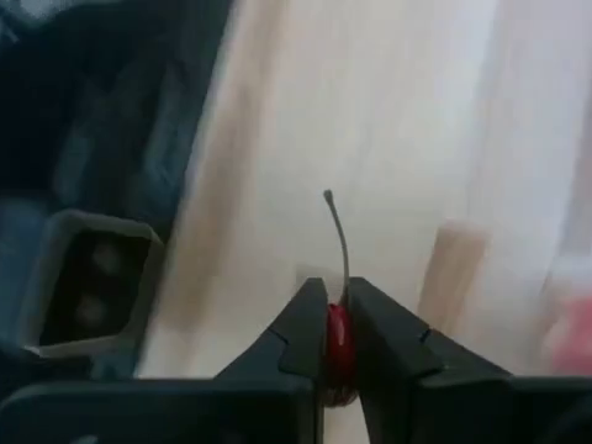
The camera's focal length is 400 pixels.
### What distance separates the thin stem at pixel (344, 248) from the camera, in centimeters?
about 13.2 centimeters

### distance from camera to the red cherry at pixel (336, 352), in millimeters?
about 91 millimeters

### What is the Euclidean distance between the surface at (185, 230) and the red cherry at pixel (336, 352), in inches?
about 3.3 inches

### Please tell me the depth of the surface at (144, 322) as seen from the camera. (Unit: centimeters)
about 15.1 centimeters

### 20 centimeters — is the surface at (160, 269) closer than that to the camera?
yes

